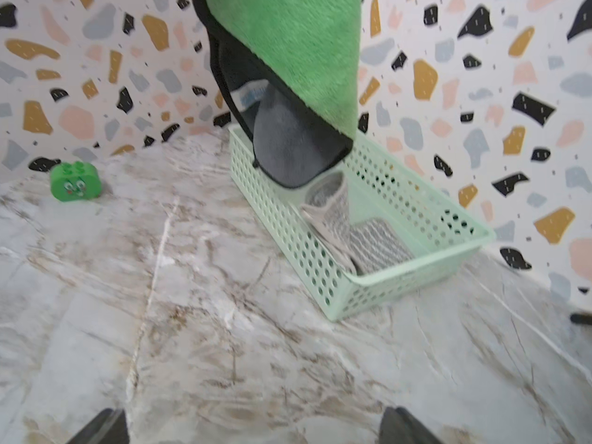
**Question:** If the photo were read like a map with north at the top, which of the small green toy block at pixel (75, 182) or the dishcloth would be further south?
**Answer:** the small green toy block

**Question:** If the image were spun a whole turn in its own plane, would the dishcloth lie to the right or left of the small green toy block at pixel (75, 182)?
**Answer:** right

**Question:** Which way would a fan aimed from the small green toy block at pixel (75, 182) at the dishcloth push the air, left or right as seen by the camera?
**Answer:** right

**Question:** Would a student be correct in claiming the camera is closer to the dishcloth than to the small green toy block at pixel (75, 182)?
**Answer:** yes

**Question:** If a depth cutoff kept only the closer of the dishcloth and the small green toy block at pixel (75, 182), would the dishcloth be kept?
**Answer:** yes

